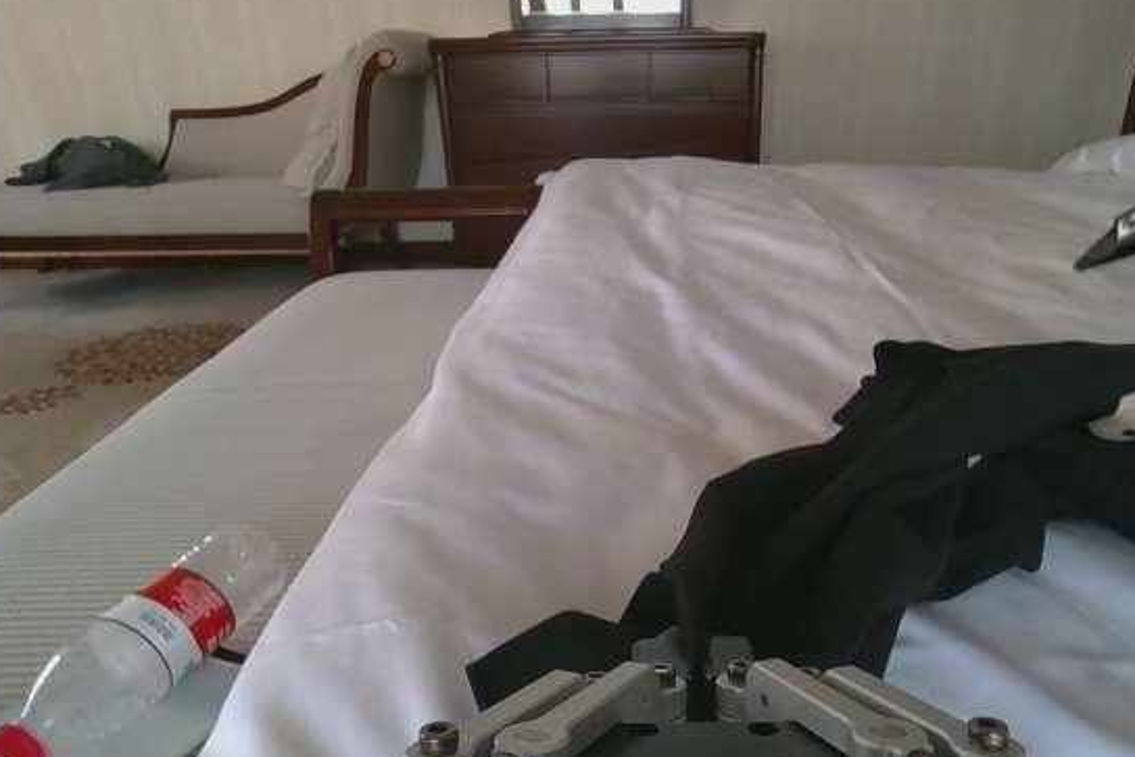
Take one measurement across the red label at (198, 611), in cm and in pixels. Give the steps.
Actual size ≈ 5.7 cm
Edges: (161, 577), (226, 636)
Apparent size = √((226 - 161)² + (636 - 577)²) = 88 px
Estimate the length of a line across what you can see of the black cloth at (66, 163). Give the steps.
Actual size ≈ 47.6 cm
Edges: (21, 166), (148, 159)
Apparent size = √((148 - 21)² + (166 - 159)²) = 127 px
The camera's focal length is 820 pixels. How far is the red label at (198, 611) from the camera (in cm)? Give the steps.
Distance from the camera = focal length × actual size / apparent size = 820 × 5.7 / 88 = 53.1 cm
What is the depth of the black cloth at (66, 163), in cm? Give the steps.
Distance from the camera = focal length × actual size / apparent size = 820 × 47.6 / 127 = 307.3 cm
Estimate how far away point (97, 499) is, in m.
0.803
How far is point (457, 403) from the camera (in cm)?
52.0
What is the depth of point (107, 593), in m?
0.659
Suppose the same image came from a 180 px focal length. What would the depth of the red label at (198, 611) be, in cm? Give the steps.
Distance from the camera = focal length × actual size / apparent size = 180 × 5.7 / 88 = 11.7 cm
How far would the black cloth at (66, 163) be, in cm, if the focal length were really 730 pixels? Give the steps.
Distance from the camera = focal length × actual size / apparent size = 730 × 47.6 / 127 = 273.6 cm
